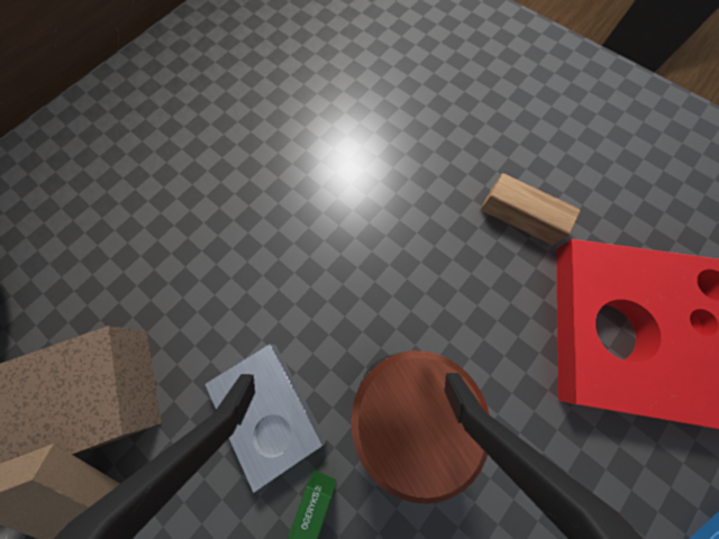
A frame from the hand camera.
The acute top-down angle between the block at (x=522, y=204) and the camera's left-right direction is 31°.
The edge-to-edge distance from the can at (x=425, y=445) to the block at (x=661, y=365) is 9.6 cm.
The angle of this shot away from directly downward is 16°.
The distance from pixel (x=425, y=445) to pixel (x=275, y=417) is 14.5 cm.
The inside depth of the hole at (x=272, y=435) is 0.8 cm.
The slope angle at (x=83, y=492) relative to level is 90°.
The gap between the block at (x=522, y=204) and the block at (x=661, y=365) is 0.5 cm.
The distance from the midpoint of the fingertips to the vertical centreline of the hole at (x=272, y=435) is 8.4 cm.
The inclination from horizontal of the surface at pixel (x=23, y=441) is 0°.
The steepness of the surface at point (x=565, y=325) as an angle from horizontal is 90°.
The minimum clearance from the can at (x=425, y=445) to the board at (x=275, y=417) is 3.4 cm.
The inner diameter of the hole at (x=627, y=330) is 5.1 cm.
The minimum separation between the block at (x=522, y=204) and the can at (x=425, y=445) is 16.0 cm.
